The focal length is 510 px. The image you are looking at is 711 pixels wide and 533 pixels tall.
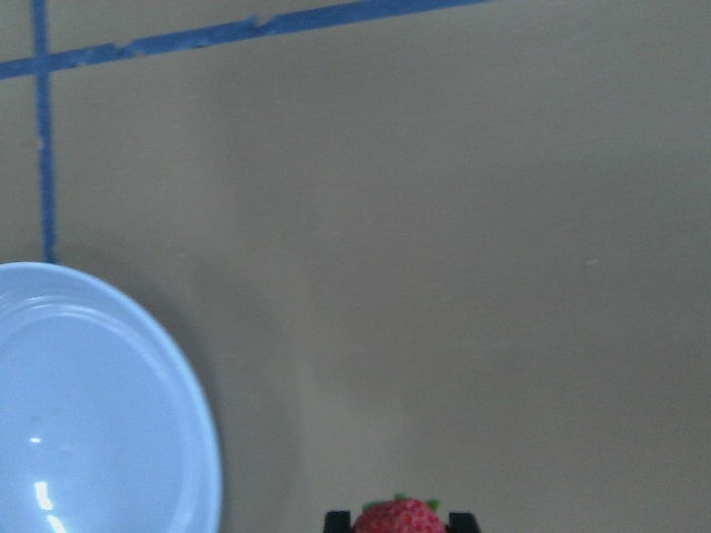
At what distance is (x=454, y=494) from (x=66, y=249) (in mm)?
235

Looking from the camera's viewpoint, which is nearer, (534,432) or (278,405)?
(534,432)

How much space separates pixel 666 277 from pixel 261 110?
0.650 feet

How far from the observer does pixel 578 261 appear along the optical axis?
0.221m

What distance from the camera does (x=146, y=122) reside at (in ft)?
0.882

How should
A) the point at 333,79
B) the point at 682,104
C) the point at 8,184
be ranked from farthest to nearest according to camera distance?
the point at 8,184
the point at 333,79
the point at 682,104

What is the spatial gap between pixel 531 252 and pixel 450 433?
0.089 m

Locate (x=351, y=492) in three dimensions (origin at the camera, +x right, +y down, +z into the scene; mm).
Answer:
(-2, 107, 241)

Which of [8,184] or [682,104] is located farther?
[8,184]

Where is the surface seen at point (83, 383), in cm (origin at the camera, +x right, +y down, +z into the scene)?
(-14.3, 6.2, 26.9)

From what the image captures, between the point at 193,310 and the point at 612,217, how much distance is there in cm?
20.1

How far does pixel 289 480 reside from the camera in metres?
0.247

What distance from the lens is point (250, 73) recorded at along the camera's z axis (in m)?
0.256

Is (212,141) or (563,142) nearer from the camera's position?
(563,142)

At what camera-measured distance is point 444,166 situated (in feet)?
0.769

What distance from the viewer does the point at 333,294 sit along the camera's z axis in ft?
0.803

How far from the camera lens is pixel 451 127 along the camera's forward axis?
23.3cm

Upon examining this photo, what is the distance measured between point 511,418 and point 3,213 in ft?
0.952

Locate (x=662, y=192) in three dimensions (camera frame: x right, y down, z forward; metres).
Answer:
(0.128, -0.030, 0.214)

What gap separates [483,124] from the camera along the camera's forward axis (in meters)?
0.230

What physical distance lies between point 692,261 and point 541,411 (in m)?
0.088

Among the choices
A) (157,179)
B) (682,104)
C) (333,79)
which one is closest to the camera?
(682,104)

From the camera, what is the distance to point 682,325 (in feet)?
0.695
